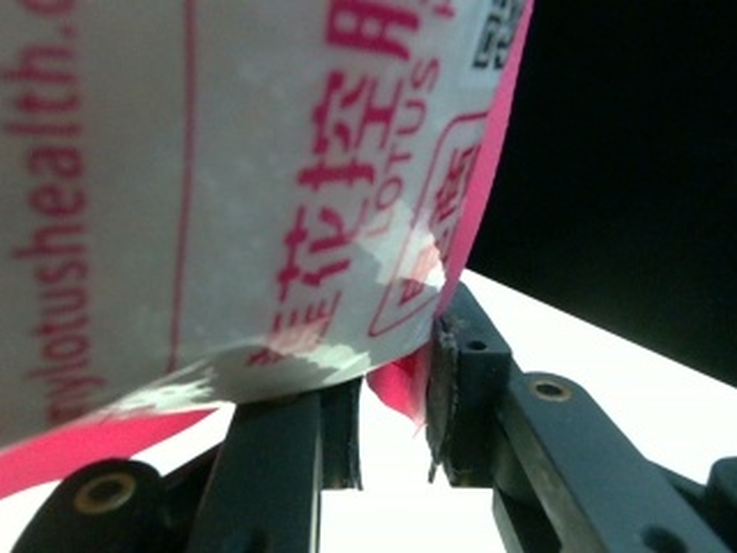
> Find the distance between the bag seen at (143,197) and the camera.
4.1 centimetres
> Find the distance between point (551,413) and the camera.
6.7 centimetres
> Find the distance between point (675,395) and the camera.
25.9 centimetres
